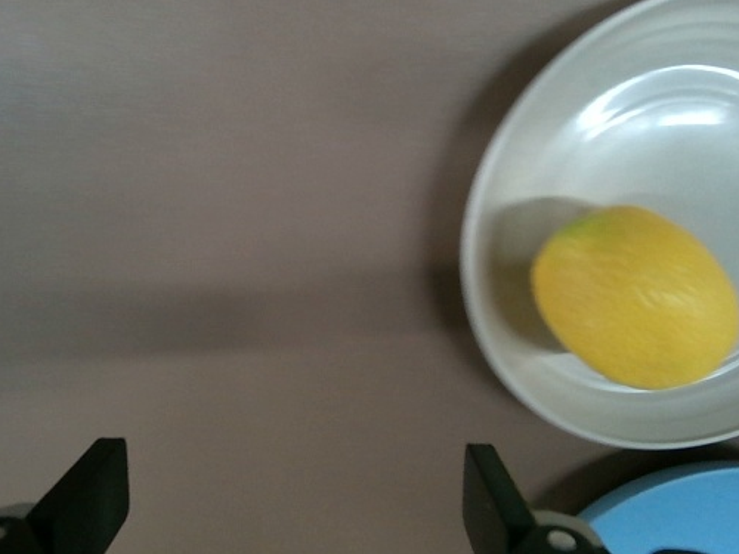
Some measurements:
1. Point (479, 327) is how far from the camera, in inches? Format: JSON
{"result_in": 9.6}
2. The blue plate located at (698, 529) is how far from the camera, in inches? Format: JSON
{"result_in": 12.4}
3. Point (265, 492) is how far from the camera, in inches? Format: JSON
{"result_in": 11.5}
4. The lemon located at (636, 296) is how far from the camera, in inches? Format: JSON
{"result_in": 8.4}
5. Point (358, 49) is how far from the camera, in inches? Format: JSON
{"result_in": 8.9}
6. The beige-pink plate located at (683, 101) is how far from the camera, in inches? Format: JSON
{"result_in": 9.4}
